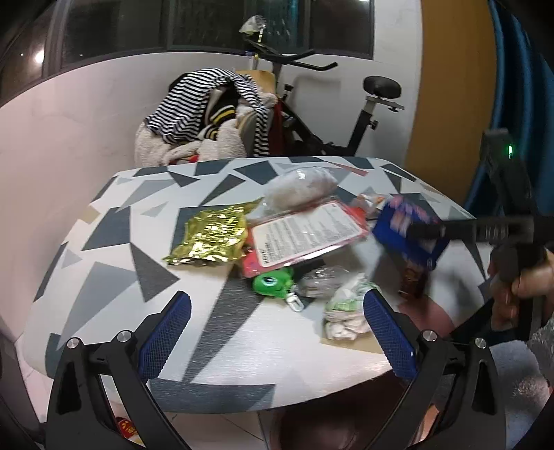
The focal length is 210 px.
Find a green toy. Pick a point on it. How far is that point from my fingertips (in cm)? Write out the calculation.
Where the fingertips would meet: at (274, 285), depth: about 13.1 cm
Green toy: at (272, 282), depth: about 21.7 cm
Ahead = object depth - fingertip depth = 21.7 - 13.1 = 8.6 cm
Right of the fingertips: about -0.3 cm
Down from the fingertips: about 2.0 cm
Straight-line distance = sqrt(ahead^2 + right^2 + down^2) = sqrt(8.6^2 + (-0.3)^2 + 2.0^2) = 8.8 cm
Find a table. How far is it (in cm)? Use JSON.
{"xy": [104, 256], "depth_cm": 25.5}
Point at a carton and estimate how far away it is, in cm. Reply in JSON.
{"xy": [409, 235], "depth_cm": 17.2}
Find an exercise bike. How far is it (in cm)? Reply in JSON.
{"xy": [360, 131], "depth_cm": 95.1}
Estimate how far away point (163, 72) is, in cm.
78.6
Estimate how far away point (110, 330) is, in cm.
16.7
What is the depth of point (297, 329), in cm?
19.7
